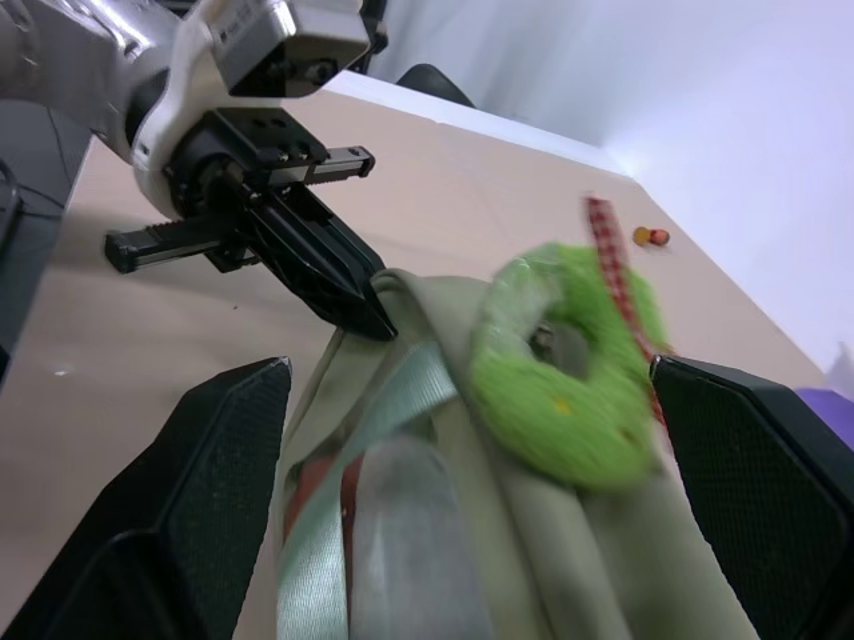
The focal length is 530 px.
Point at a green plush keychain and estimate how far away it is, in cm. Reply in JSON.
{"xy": [582, 430], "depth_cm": 12.0}
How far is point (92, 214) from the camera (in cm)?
35.1
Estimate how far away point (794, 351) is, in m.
0.616
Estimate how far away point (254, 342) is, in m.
0.321
